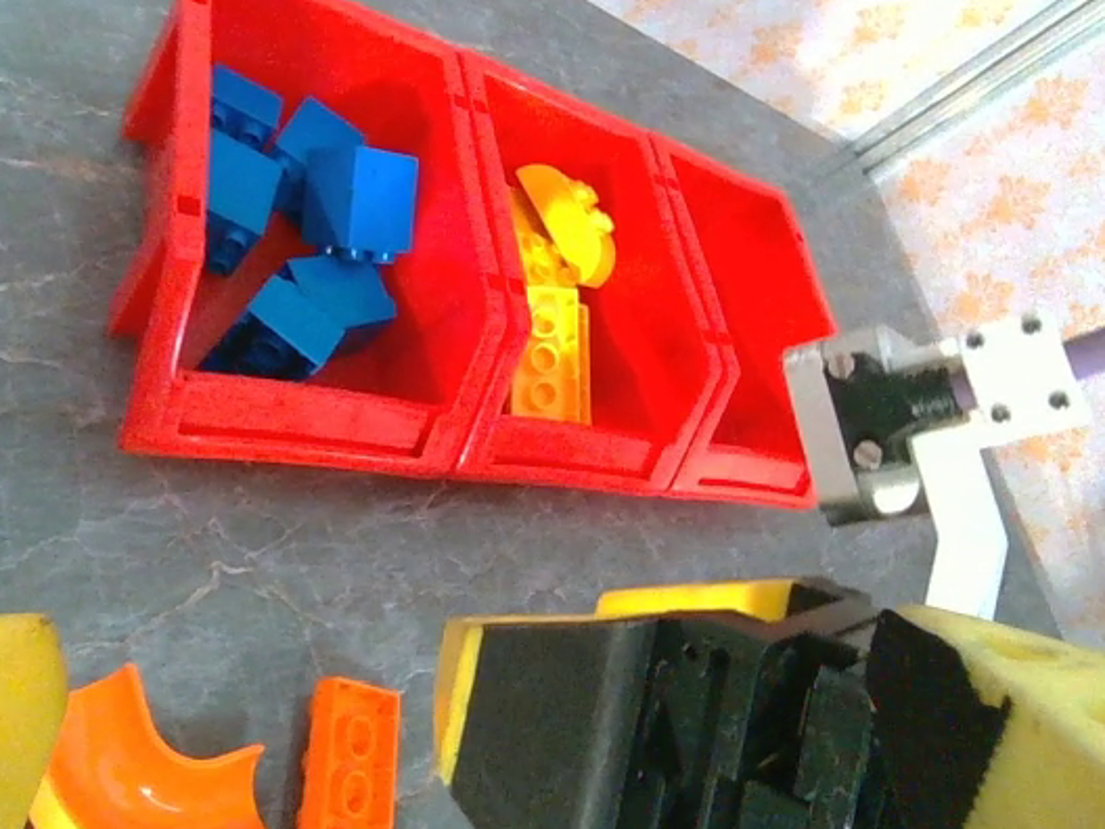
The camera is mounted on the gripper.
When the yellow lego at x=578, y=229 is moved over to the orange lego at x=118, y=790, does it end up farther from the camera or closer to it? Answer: closer
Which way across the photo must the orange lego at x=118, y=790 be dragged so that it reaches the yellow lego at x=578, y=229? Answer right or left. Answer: right
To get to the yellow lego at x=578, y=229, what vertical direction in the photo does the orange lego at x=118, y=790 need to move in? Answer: up
